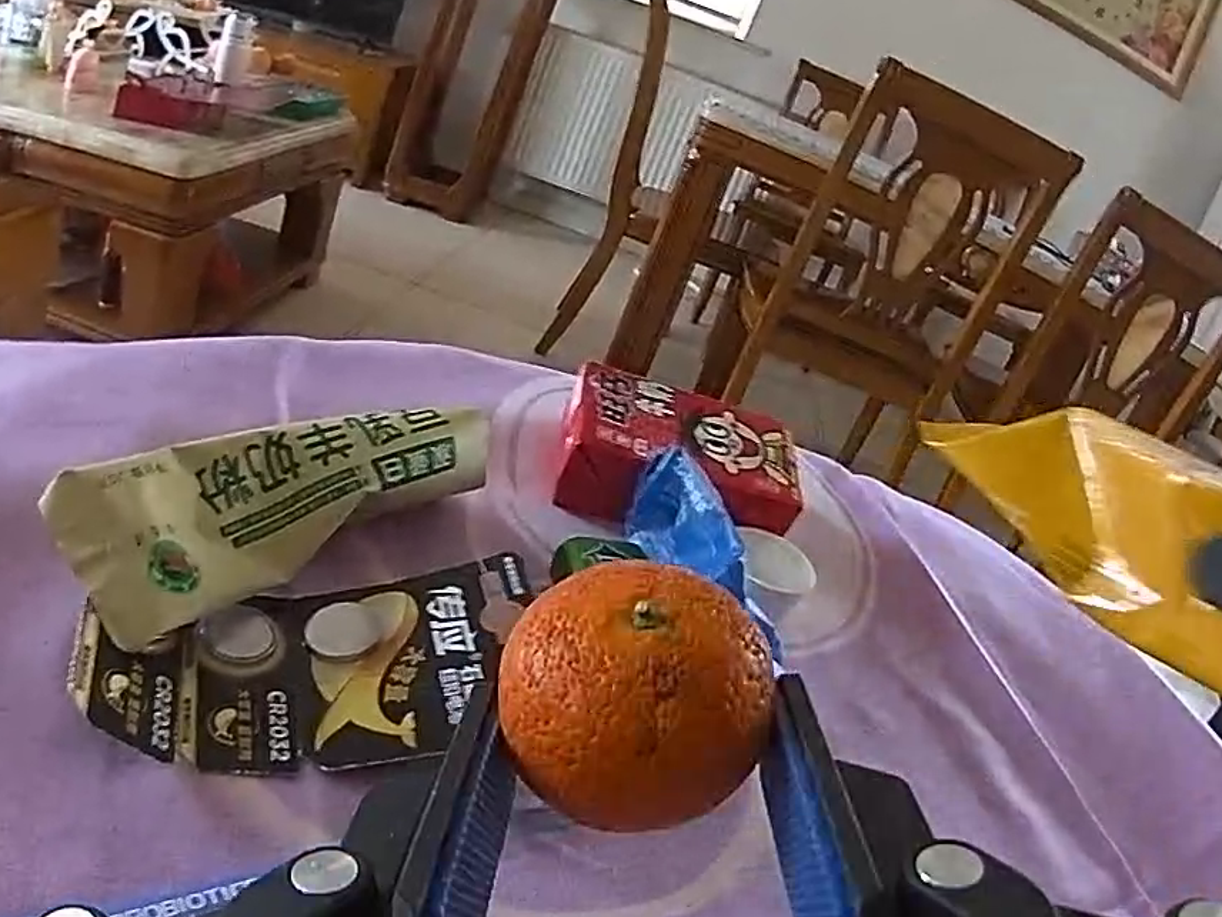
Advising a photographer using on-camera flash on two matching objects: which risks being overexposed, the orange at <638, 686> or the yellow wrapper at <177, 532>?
The orange.
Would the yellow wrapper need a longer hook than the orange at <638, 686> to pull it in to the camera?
Yes.
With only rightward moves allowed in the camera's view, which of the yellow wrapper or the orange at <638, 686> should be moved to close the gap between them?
The yellow wrapper.
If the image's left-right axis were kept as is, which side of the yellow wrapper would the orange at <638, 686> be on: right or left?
Right.
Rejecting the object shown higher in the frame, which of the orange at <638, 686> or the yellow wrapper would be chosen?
The orange.
